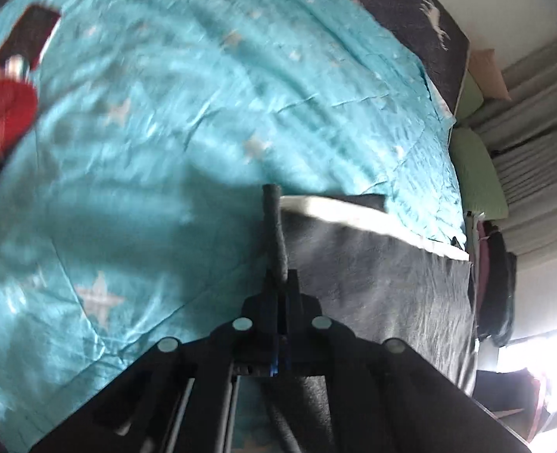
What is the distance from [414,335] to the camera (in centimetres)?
18.1

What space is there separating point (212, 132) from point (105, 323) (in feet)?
0.42

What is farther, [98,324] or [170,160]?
[170,160]

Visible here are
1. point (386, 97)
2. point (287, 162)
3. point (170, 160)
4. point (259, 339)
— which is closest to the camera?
point (259, 339)

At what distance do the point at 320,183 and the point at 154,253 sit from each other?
12.1 centimetres

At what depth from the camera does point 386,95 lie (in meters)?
0.35

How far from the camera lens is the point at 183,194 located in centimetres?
12.4

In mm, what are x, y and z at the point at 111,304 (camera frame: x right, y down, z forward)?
(-81, 39, 91)

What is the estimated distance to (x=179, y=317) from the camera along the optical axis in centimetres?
10.5

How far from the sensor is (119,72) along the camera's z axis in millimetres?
129

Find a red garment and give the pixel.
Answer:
(3,115)

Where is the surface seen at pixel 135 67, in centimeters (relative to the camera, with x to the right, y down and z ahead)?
(-11.5, -12.6, 13.4)

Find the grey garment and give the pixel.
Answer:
[388, 283]

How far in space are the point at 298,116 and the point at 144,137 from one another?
0.12 meters

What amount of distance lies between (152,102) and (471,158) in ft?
4.36

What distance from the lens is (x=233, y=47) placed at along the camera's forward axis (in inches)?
6.87

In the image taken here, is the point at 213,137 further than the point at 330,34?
No

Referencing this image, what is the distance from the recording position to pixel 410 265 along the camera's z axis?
0.655 ft

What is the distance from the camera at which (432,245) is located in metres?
0.24
